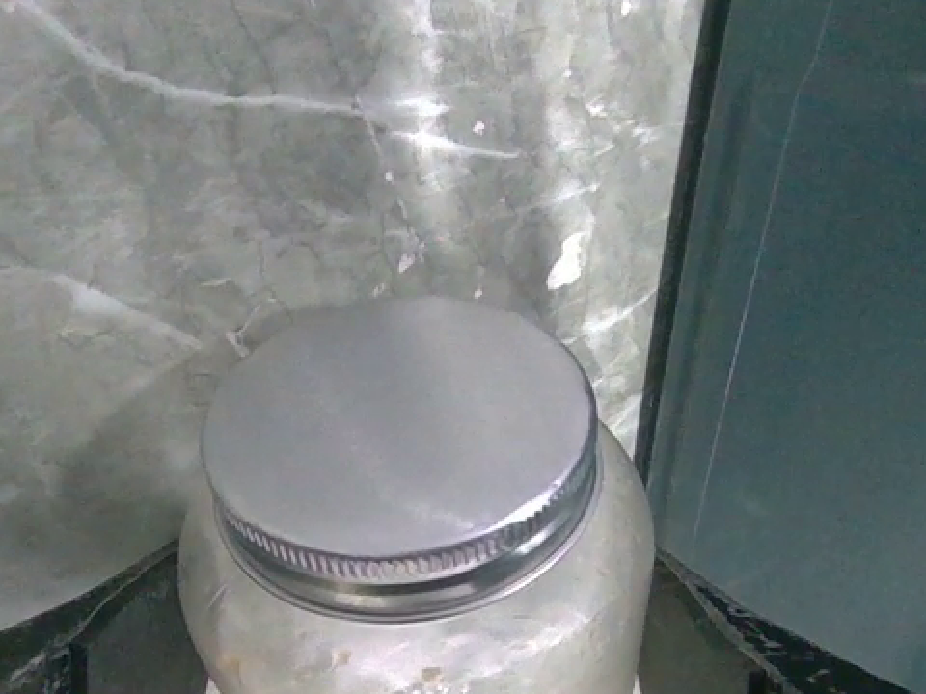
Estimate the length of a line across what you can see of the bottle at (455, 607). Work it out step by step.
Actual size ≈ 6.3 cm
Edges: (184, 607), (643, 607)
Size in the image = 643 - 184 = 459 px
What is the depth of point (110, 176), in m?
0.109
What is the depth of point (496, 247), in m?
0.168
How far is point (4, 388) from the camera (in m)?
0.112
